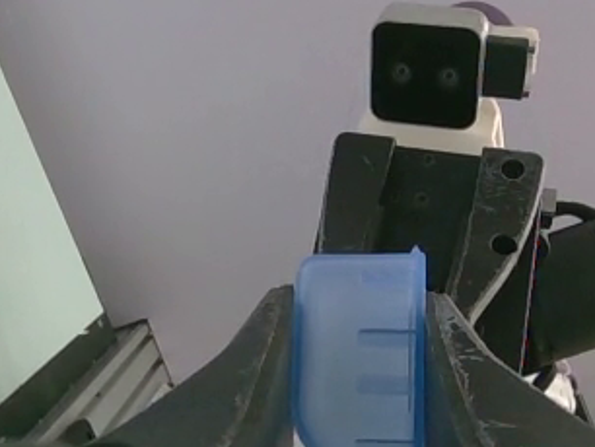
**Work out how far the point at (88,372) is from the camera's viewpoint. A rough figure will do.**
About 28 in.

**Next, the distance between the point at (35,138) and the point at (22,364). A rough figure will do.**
About 12 in.

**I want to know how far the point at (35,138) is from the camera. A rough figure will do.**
About 32 in.

